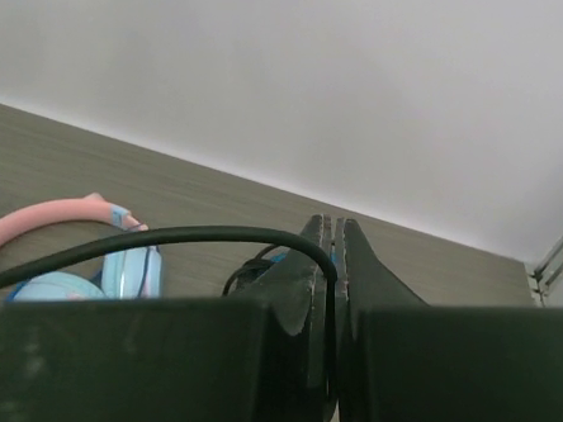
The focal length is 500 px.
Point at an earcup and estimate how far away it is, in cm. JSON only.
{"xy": [57, 284], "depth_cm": 45.0}
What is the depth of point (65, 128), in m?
0.71
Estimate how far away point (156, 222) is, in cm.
63.4
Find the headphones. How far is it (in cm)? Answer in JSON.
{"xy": [131, 271], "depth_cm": 48.4}
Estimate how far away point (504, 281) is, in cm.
74.8
